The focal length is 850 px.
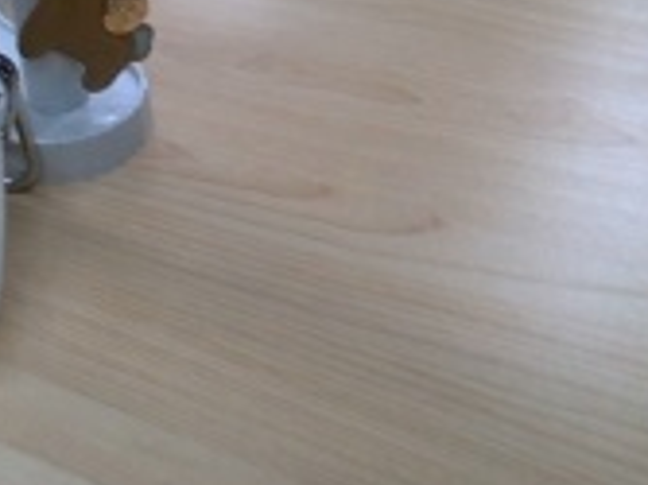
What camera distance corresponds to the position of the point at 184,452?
185 mm

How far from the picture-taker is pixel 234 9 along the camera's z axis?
0.33 meters

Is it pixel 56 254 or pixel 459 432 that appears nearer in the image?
pixel 459 432

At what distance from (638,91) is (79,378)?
0.21 metres

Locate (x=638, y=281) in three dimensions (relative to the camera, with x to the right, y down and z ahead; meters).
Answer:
(0.080, 0.010, 0.237)

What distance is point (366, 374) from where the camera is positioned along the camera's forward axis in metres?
0.21

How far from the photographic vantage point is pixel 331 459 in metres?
0.19

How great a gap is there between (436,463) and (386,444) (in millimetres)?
11

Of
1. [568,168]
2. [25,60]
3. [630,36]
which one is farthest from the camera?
[630,36]

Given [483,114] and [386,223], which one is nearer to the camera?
[386,223]

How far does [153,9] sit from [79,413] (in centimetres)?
19.2

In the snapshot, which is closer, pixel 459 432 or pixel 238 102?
pixel 459 432

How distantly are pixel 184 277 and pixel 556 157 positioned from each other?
12.4 centimetres

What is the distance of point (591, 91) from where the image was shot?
303 millimetres

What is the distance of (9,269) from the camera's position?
22.0 centimetres

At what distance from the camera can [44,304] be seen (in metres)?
0.21

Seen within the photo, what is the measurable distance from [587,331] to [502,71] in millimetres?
119

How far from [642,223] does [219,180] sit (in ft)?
0.39

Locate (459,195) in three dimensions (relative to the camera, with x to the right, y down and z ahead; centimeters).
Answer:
(3.8, -1.4, 25.7)

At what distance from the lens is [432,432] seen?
196 mm

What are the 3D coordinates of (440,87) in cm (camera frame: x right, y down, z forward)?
(3.8, -5.3, 29.8)

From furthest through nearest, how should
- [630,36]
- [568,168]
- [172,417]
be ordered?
[630,36]
[568,168]
[172,417]

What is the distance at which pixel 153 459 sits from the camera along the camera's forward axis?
0.600 ft
